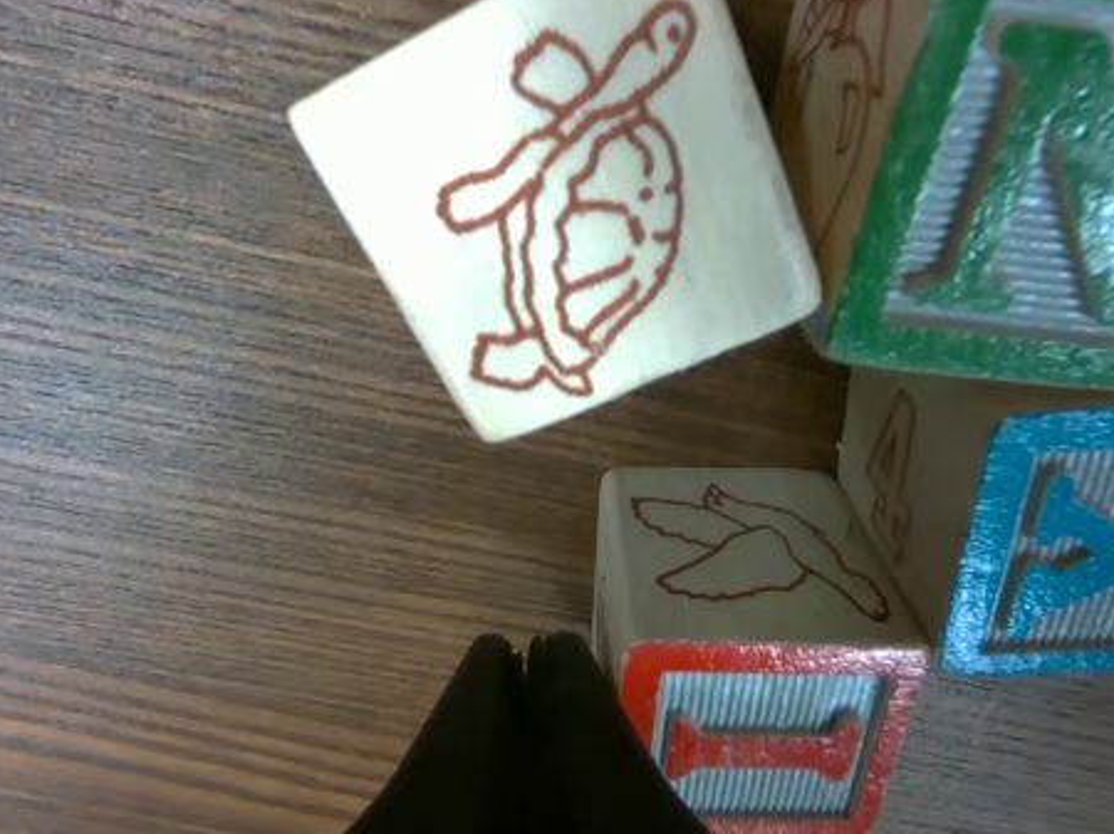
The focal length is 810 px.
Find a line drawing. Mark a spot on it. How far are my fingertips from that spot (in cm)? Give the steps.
Where the fingertips would meet: pixel (525, 674), depth ≈ 9.5 cm
Line drawing: pixel (578, 199), depth ≈ 5.7 cm
Ahead = object depth − fingertip depth = 5.7 − 9.5 = -3.8 cm
Right of the fingertips ≈ 0.4 cm
Down from the fingertips ≈ -4.7 cm
Straight-line distance = √(ahead² + right² + down²) = √((-3.8)² + 0.4² + (-4.7)²) = 6.1 cm
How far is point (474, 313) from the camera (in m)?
0.06
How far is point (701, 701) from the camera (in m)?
0.08
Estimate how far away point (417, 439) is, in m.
0.10
